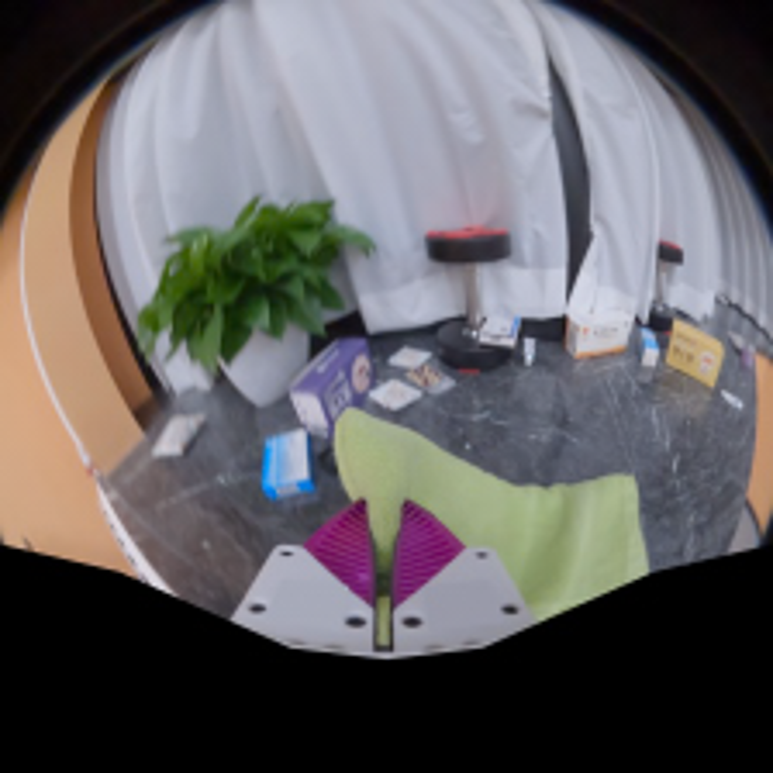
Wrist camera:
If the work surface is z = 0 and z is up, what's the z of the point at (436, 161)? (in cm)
41 cm.

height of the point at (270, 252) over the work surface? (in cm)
30 cm.

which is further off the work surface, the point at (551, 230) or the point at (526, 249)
The point at (551, 230).

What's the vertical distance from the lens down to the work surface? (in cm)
33 cm.

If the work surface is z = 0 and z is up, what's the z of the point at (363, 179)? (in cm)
39 cm.

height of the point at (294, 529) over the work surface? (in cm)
0 cm.

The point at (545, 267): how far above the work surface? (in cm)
18 cm.

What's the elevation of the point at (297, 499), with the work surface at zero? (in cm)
0 cm.

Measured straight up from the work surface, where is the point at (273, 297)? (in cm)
22 cm.

